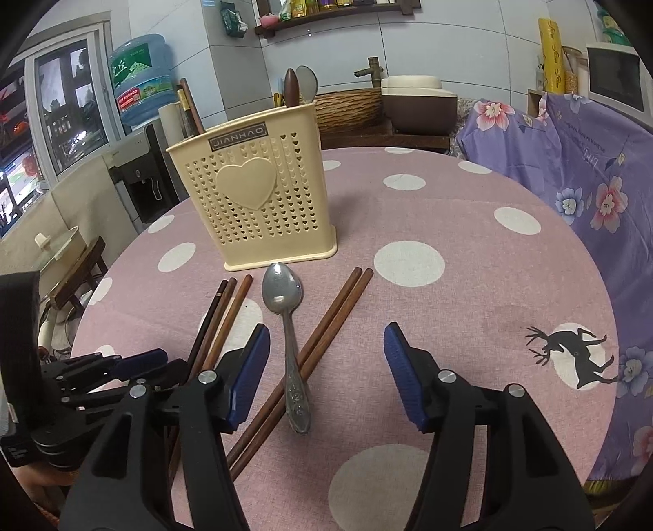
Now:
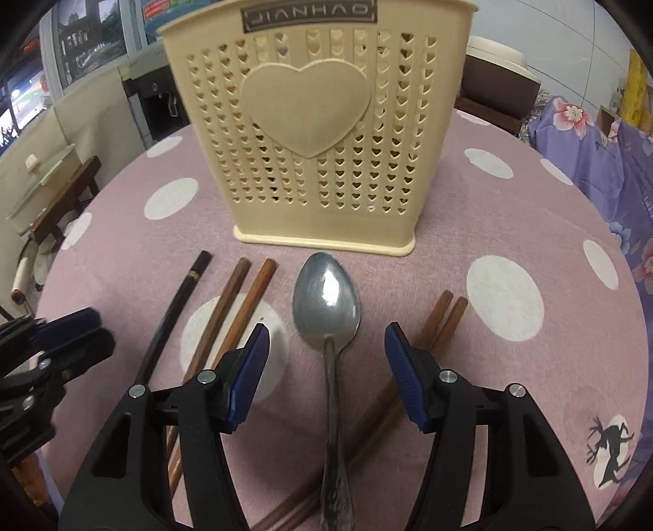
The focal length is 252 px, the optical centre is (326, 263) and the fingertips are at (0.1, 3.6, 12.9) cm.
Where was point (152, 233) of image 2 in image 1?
[167, 280]
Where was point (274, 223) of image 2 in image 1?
[247, 254]
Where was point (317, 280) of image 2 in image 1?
[273, 275]
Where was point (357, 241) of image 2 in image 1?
[298, 254]
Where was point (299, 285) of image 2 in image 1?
[263, 283]
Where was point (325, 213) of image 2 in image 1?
[274, 240]
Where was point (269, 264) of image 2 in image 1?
[248, 277]
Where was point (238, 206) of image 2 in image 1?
[225, 247]
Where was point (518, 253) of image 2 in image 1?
[421, 235]
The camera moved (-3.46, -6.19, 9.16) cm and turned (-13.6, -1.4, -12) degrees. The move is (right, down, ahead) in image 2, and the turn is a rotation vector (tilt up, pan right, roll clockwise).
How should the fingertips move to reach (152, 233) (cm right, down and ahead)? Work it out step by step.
In image 1: (167, 280)
Lens distortion: significant, but it mostly cancels in the depth
Without the rotation = (167, 280) rotated by (13.6, 1.4, 12) degrees = (177, 187)
Shift in y = 187 - 233 = -46 px
Pixels from centre = 187 - 263 = -76 px
Depth = (focal length × move down - pixels from centre × move ahead) / shift = (252 × (-6.19) - (-76) × 9.16) / (-46) = (-1559.88 - (-696.16)) / (-46) = -863.72 / (-46) = 18.8 cm
Right of the camera ≈ -15.9 cm
Down from the camera ≈ -2.7 cm
Offset = (right, down, depth) - fingertips = (-15.9, -2.7, 18.8) - (0.1, 3.6, 12.9) = (-16.0, -6.3, 5.9) cm
Between the fingers? no
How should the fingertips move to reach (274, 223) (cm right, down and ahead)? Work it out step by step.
In image 1: (247, 254)
Lens distortion: small
Without the rotation = (247, 254) rotated by (13.6, 1.4, 12) degrees = (260, 177)
Shift in y = 177 - 223 = -46 px
Pixels from centre = 177 - 263 = -86 px
Depth = (focal length × move down - pixels from centre × move ahead) / shift = (252 × (-6.19) - (-86) × 9.16) / (-46) = (-1559.88 - (-787.76)) / (-46) = -772.12 / (-46) = 16.8 cm
Right of the camera = (x - centre x) × depth / focal length = (274 - 326) × 16.8 / 252 = -3.5 cm
Down from the camera = (y - centre y) × depth / focal length = (223 - 263) × 16.8 / 252 = -2.7 cm
Offset = (right, down, depth) - fingertips = (-3.5, -2.7, 16.8) - (0.1, 3.6, 12.9) = (-3.6, -6.3, 3.9) cm
Between the fingers? no
